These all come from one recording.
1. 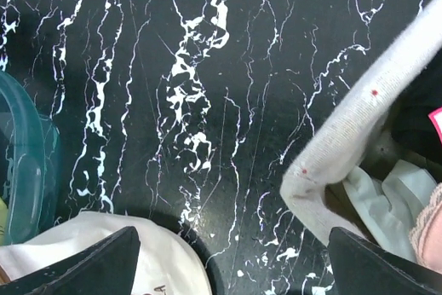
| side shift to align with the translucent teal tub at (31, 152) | 19 cm left |
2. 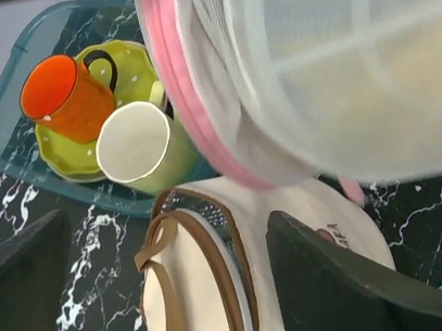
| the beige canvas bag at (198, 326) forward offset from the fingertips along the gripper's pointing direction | 3 cm |
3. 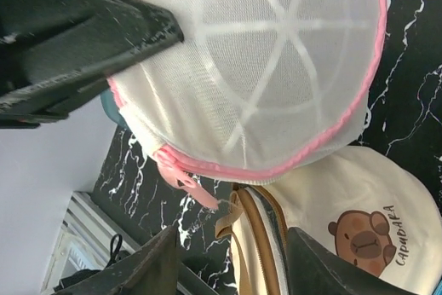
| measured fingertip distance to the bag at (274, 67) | 8 cm |
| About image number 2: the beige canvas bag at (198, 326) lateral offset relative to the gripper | 2 cm right |
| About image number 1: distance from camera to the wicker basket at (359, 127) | 15 cm |
